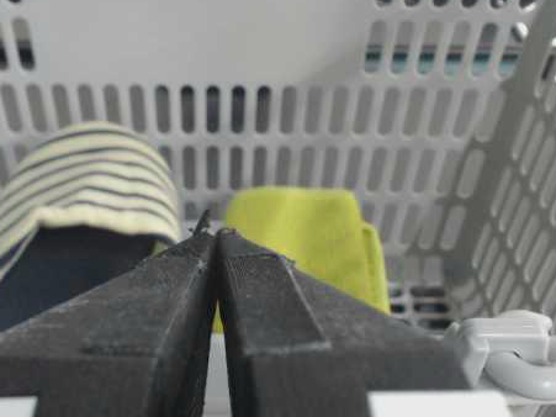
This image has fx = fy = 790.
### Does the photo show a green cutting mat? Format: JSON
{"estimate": false}

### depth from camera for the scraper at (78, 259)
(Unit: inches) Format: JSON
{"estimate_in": null}

### Looking at this photo, what's the depth of the point at (36, 214) (inches)? Format: JSON
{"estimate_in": 14.9}

### Under 36 in from the camera, the cloth at (314, 238)? Format: JSON
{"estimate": true}

### Please report the distance between the lens and the point at (6, 262). (Unit: inches) Format: JSON
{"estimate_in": 15.0}

